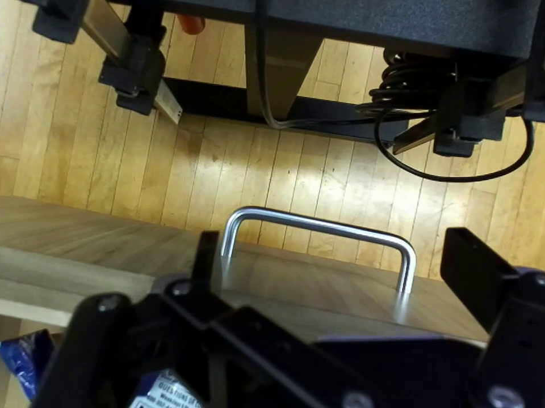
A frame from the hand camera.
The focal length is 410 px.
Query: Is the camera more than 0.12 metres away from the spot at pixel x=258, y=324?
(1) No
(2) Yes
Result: (1)
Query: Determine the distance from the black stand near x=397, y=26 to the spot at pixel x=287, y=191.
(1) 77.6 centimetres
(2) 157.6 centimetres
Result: (1)
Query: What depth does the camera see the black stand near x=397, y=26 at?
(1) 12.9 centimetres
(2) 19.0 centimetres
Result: (2)
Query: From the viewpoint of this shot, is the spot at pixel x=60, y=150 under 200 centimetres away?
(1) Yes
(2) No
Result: (1)
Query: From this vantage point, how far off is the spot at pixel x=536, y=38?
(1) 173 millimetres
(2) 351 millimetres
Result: (1)
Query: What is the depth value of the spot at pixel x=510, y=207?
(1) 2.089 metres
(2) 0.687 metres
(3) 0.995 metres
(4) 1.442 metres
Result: (3)
